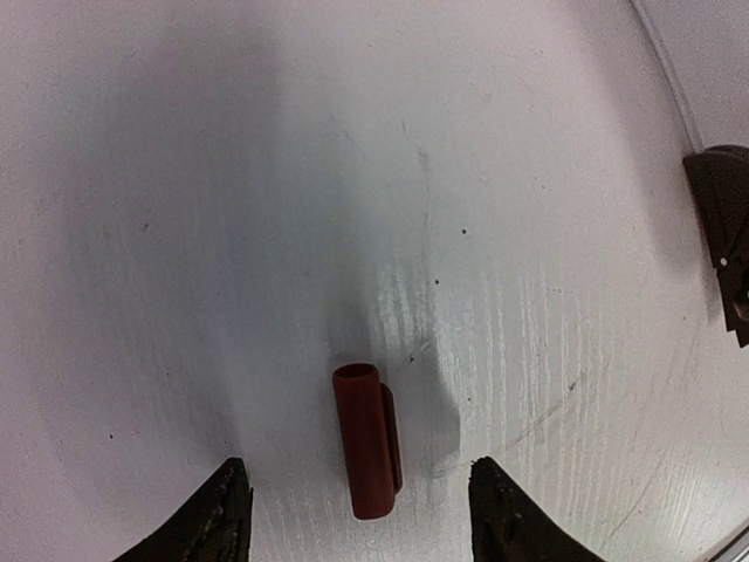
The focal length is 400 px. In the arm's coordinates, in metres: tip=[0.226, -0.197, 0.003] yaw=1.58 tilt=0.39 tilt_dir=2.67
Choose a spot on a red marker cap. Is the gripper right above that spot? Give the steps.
Red marker cap: at (366, 439)
Spot straight below the gripper: (365, 474)
Offset right in the picture ≈ 0.000 m
Offset up in the picture ≈ 0.011 m
Picture right, in the arm's axes = (cos(yaw), sin(yaw)) = (cos(1.58), sin(1.58)) = (-0.009, 1.000)
Picture up, in the arm's axes = (-sin(yaw), cos(yaw)) = (-1.000, -0.009)
Move = offset right × picture right + offset up × picture up = 0.000 × (-0.009, 1.000) + 0.011 × (-1.000, -0.009) = (-0.011, 0.000) m
Goal = tip + move = (0.226, -0.197) + (-0.011, 0.000) = (0.215, -0.197) m
Length of the move = √((-0.011)² + 0.000²) = 0.011 m
Lined up (within 0.02 m)? 0.011 < 0.02, so yes
